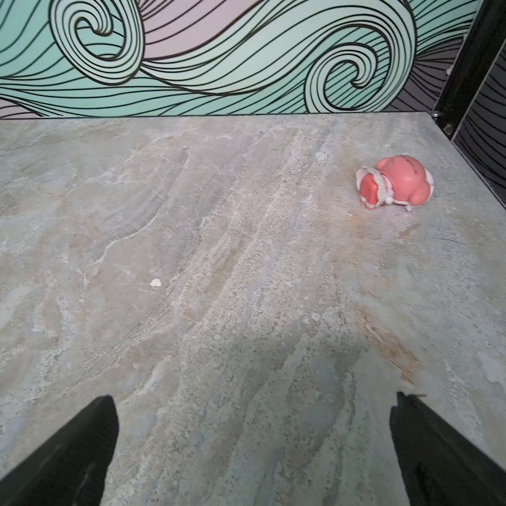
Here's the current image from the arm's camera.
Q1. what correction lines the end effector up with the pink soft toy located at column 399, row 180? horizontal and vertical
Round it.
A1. right by 5 inches and up by 1 inch

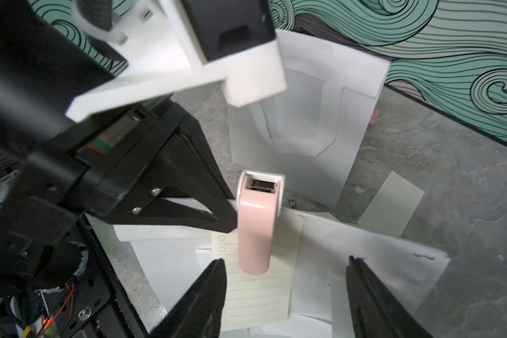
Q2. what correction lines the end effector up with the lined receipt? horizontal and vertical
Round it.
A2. left by 1 inch and down by 4 inches

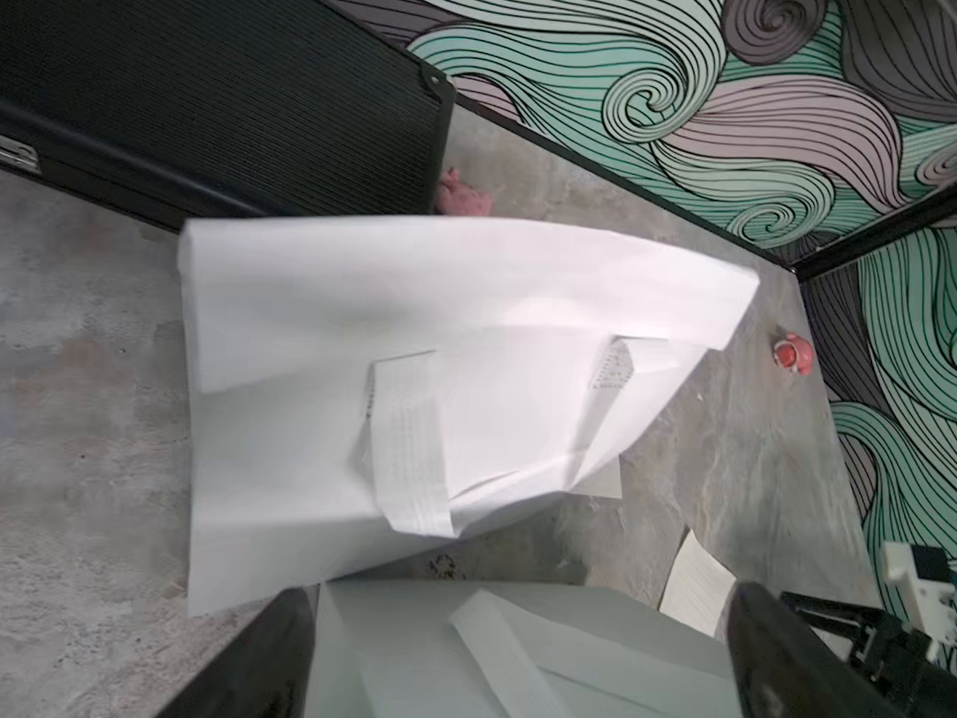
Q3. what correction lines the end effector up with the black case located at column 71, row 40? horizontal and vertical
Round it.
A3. left by 10 inches and up by 4 inches

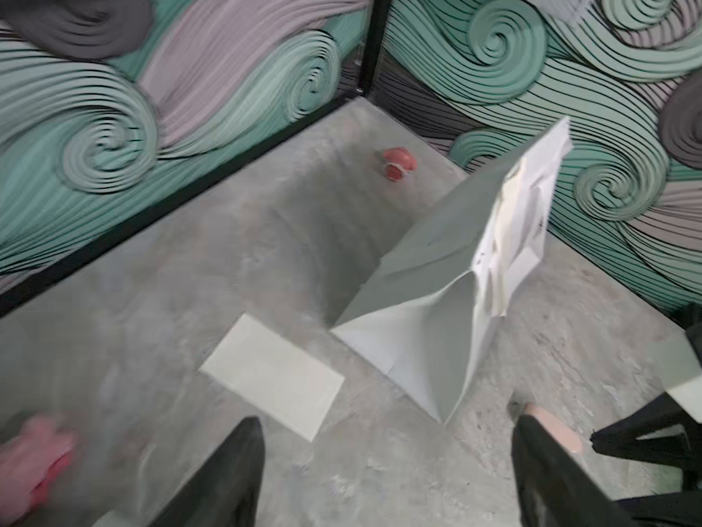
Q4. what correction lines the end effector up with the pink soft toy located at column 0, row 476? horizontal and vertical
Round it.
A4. left by 12 inches and down by 8 inches

